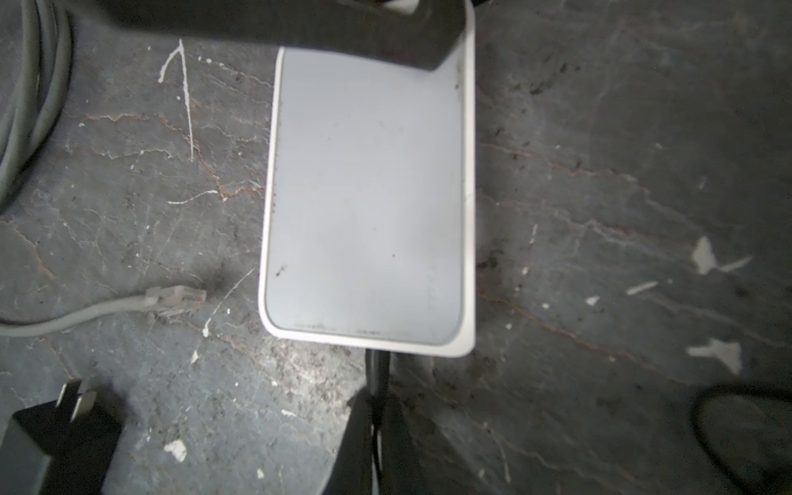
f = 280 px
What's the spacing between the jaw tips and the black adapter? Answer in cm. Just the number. 14.2
